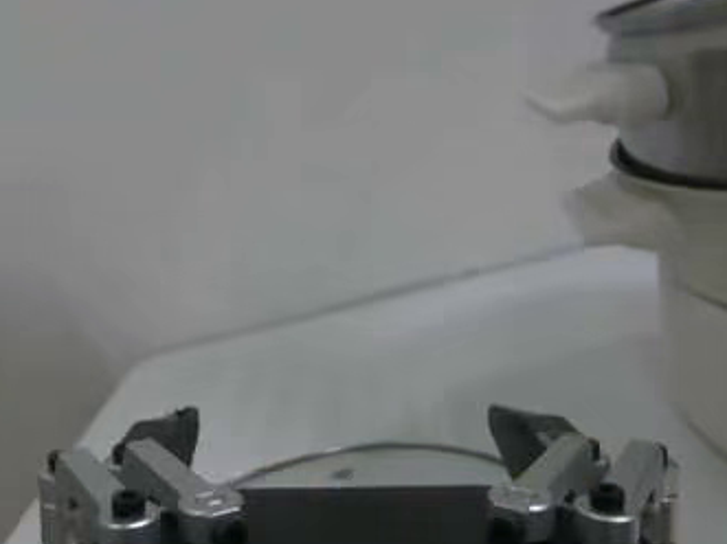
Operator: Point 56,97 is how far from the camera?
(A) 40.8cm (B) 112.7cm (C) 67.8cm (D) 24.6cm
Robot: C
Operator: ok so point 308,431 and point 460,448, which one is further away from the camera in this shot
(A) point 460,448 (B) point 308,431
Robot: B
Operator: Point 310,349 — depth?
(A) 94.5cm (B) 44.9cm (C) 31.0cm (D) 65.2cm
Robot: D
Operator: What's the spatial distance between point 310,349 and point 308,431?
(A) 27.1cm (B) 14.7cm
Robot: B
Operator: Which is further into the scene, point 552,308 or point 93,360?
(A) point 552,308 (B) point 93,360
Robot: B
